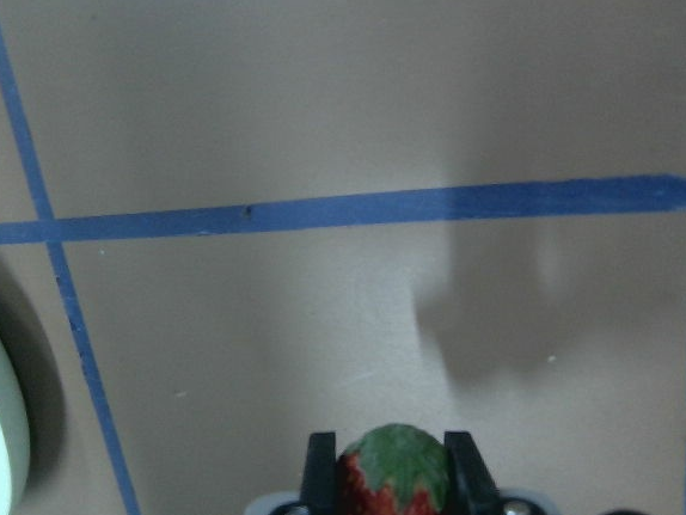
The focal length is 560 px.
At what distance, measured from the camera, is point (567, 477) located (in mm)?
174

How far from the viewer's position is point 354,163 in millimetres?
172

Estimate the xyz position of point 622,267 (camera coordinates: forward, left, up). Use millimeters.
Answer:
(150, -76, -3)

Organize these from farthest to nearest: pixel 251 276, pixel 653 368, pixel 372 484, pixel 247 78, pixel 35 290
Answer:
pixel 35 290 → pixel 251 276 → pixel 247 78 → pixel 653 368 → pixel 372 484

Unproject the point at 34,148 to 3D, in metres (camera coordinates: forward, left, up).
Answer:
(0.225, 0.125, 0.044)

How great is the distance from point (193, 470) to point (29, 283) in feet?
0.36

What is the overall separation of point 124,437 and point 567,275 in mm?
207

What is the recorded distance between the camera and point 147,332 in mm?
229

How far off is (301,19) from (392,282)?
0.277 ft

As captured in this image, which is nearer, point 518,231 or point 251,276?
point 518,231

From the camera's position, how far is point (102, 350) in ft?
0.80

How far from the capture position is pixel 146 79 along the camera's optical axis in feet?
0.64

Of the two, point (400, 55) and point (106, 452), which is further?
point (106, 452)

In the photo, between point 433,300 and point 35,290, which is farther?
point 35,290

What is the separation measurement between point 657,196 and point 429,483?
9.2 centimetres

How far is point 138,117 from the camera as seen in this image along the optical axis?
0.656ft

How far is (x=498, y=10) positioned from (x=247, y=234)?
10.6 centimetres

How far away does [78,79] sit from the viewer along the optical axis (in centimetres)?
20.6

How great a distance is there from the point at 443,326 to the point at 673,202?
73 mm

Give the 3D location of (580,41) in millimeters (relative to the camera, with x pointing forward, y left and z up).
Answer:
(139, -59, 54)

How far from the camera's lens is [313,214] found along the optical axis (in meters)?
0.18

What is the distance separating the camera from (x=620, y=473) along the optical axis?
0.547ft

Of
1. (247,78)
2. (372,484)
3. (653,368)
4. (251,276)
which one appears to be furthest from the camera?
(251,276)
